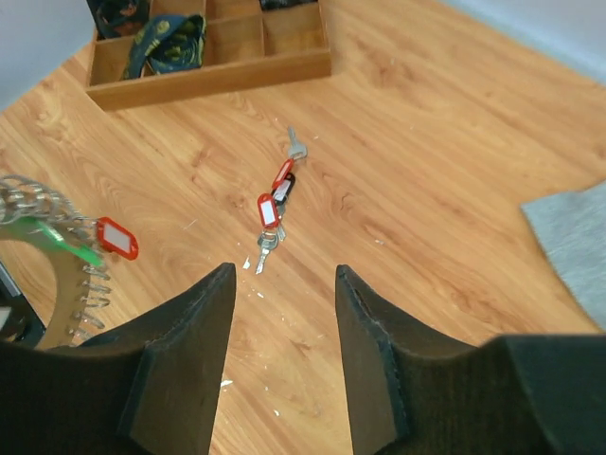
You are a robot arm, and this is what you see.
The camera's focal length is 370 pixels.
Prompt: How far and in which direction is the red tag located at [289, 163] from the gripper's fingertips? Give it as x, y, z in cm using camera axes x right, y up, z backward.
Response: (-0.8, 9.8, -32.4)

Prompt: With x right, y up, z backward as the camera axes, give the position of the red-tagged key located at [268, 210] relative to the gripper's fingertips in cm.
Response: (-3.3, 3.7, -31.1)

